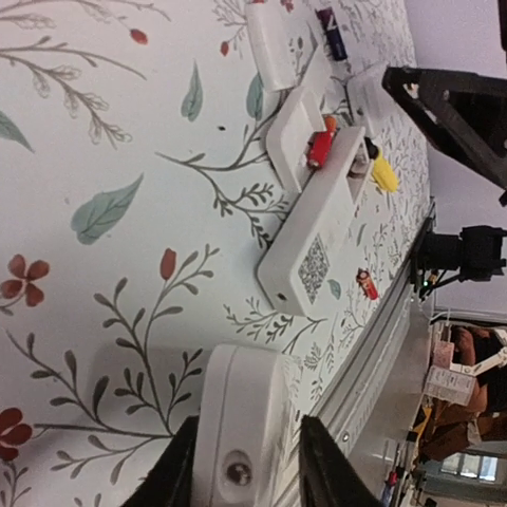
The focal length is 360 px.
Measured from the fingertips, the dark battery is 27 centimetres away.
